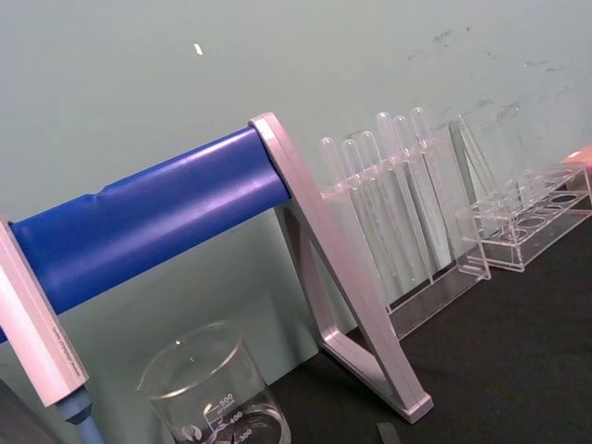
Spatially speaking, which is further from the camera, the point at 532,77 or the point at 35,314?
the point at 532,77

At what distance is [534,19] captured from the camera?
631mm

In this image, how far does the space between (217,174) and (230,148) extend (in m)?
0.024

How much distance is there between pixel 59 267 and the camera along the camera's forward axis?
24.5cm

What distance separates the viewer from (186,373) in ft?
1.154

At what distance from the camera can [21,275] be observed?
0.207 meters

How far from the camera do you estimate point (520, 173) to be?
0.653 m

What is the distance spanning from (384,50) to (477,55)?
0.183 metres

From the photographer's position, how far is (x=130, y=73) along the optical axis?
0.410 m

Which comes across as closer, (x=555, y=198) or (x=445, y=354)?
(x=445, y=354)

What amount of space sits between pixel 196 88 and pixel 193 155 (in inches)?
7.45

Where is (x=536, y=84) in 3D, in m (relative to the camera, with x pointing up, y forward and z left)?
(0.238, 0.652, -0.433)

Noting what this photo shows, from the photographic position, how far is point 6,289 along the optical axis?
0.205m

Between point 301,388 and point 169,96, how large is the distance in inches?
15.07

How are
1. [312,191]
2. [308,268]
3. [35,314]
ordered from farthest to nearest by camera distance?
[308,268] → [312,191] → [35,314]

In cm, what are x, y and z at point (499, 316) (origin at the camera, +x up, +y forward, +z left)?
(-11.6, 41.8, -23.4)

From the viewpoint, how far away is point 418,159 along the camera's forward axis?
53.0 cm

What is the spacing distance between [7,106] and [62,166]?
0.247 feet

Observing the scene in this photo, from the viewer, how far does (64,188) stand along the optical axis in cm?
39.5

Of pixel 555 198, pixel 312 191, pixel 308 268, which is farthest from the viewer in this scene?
pixel 555 198

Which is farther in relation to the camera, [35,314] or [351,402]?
[351,402]

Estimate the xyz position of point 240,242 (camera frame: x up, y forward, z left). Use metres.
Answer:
(-0.033, 0.460, 0.072)

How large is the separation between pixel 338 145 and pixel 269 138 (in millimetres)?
228
